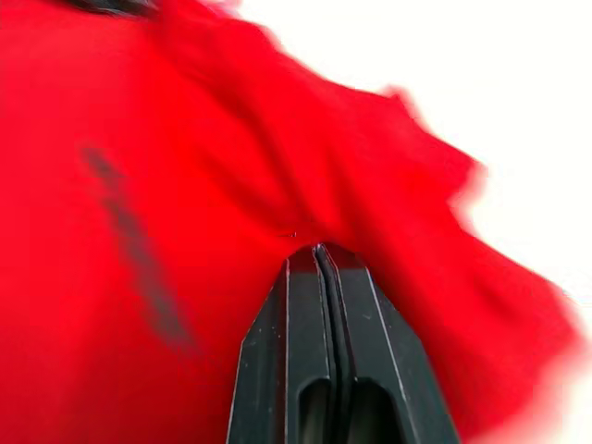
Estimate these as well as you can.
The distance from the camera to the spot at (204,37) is 0.132 m.
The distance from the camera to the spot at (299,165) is 0.098 m.
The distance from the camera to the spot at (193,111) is 0.118 m.
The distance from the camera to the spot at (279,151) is 0.101 m.
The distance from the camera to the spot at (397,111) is 0.113 m.
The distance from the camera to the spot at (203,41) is 0.131 m.
